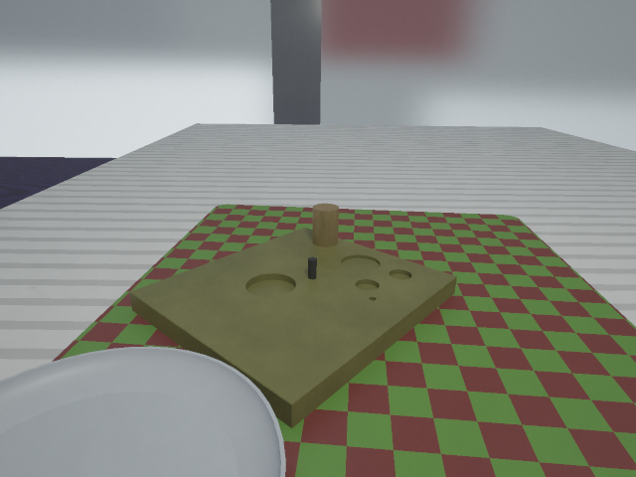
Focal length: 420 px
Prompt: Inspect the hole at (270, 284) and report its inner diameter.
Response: 3.9 centimetres.

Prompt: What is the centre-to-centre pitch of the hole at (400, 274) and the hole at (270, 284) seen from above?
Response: 10.7 centimetres.

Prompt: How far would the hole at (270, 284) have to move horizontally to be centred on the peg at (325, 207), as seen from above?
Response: 9.9 centimetres.

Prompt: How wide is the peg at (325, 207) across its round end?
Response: 2.5 centimetres.

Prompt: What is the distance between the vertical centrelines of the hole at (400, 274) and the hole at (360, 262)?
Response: 3.8 centimetres.

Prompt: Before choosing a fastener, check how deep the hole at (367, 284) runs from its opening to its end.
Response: 0.4 centimetres.

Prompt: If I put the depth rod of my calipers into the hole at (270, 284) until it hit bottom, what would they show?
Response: 0.6 centimetres.

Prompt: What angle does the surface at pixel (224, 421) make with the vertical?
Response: 70°.

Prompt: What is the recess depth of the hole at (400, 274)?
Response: 0.4 centimetres.

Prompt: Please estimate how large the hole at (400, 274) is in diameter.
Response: 1.9 centimetres.

